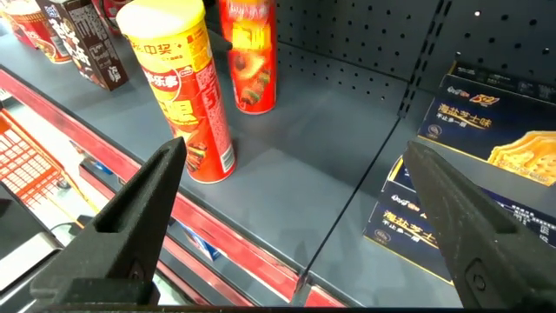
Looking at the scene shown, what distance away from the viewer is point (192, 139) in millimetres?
315

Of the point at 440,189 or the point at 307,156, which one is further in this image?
the point at 307,156

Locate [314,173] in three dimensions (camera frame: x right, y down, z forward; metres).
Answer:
(0.051, 0.024, 0.386)

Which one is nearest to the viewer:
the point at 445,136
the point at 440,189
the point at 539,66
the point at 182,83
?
the point at 440,189

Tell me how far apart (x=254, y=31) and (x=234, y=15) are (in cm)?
3.2

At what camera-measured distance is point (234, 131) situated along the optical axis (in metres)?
0.44

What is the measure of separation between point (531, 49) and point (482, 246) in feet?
1.25

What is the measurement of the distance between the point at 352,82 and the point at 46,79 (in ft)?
1.92

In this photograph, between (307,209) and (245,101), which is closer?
(307,209)

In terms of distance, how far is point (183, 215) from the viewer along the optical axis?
1.259 feet

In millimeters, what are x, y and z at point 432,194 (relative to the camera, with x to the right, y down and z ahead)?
(55, 14, 101)

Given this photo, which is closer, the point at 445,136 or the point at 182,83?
the point at 182,83

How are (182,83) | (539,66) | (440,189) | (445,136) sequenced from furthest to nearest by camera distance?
(445,136), (539,66), (182,83), (440,189)

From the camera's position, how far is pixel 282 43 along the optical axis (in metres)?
0.50

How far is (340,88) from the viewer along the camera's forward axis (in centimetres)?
49.2

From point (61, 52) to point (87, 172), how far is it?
1.667 feet

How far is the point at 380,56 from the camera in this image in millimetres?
424

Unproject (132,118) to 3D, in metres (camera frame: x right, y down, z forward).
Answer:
(-0.241, -0.062, 0.470)

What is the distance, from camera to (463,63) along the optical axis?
0.37m

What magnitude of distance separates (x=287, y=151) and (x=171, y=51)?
0.22m

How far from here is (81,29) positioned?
1.452ft

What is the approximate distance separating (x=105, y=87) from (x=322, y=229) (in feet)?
1.51

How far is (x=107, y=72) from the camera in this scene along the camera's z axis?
0.50 m
